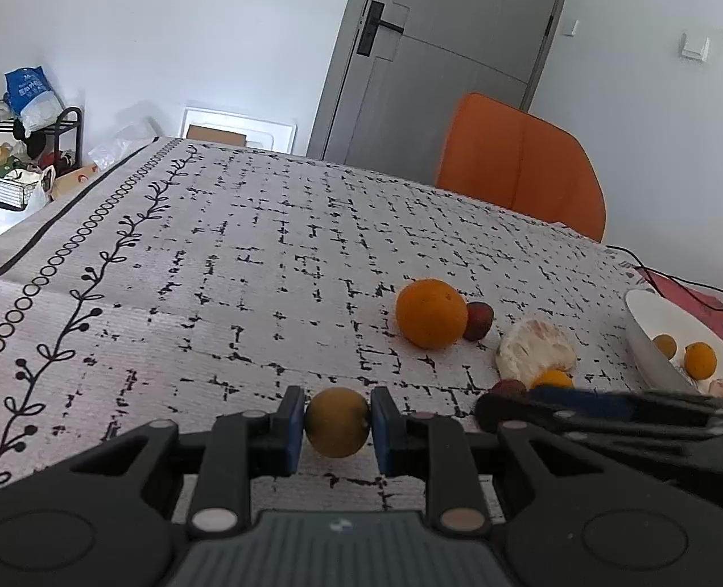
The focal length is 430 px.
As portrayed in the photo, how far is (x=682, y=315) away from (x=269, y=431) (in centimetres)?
46.7

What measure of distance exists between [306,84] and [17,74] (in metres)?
1.194

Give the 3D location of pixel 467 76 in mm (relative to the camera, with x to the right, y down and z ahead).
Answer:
(452, -906, 1581)

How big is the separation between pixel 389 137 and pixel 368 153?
0.360 ft

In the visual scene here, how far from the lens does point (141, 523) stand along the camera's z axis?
0.053m

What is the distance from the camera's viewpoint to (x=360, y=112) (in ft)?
5.283

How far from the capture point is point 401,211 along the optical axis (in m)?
0.433

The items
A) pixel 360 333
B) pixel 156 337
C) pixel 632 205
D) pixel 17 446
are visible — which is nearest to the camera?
pixel 17 446

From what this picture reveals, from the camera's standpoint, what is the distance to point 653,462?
3.72 inches

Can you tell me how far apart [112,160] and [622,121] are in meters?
1.792

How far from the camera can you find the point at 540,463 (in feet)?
0.250

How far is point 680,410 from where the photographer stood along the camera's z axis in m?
0.150

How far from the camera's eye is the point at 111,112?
1421mm

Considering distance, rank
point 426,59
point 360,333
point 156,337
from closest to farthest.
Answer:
point 156,337 → point 360,333 → point 426,59

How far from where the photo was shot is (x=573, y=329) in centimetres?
33.0

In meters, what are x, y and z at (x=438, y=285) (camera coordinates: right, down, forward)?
(0.045, -0.005, 0.245)

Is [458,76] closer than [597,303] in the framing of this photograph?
No

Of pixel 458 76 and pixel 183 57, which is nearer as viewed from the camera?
pixel 183 57

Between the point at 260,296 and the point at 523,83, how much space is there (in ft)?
6.021

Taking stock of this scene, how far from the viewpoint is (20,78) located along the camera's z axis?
3.530 ft

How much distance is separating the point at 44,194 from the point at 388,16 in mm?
1451

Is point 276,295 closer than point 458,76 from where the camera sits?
Yes

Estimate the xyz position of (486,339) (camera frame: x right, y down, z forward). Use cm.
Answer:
(8.5, 3.1, 27.8)
